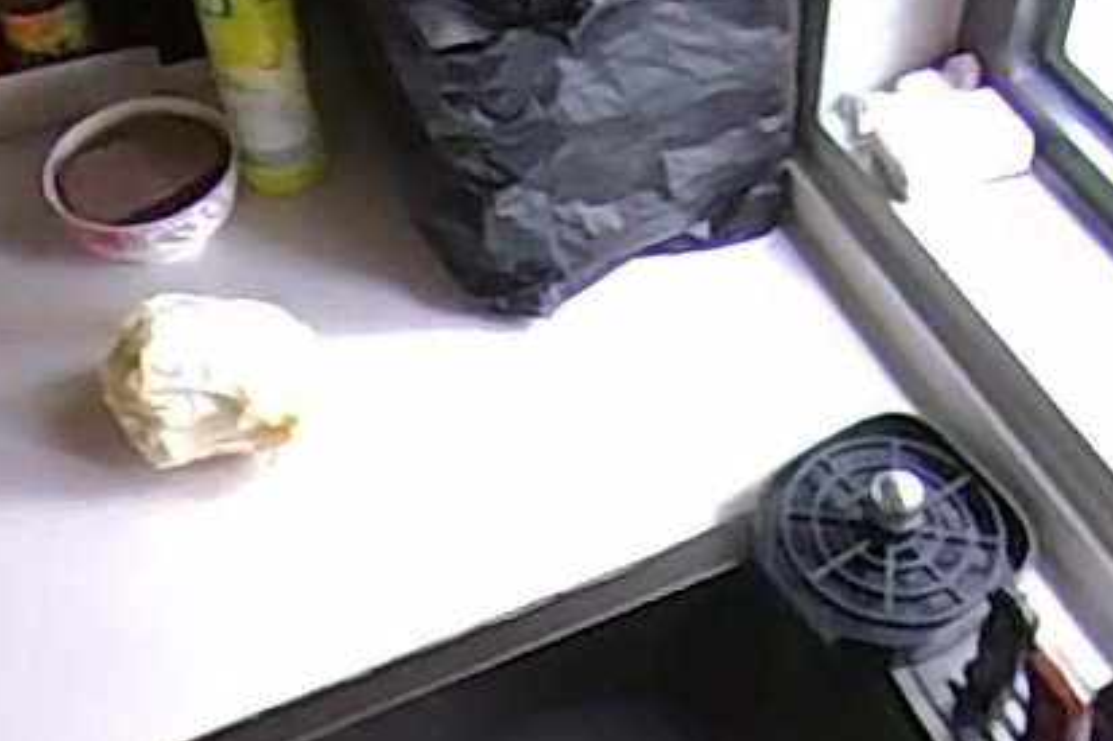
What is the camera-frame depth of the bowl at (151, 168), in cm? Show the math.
Opposite edges: (40, 178), (238, 178)
True span parallel to the image plane ≈ 12.5 cm
Span in the image = 238 - 40 = 198 px
Focal length ≈ 1520 px
Distance from the camera = focal length · true span / span in the image = 1520 · 12.5 / 198 = 96.0 cm
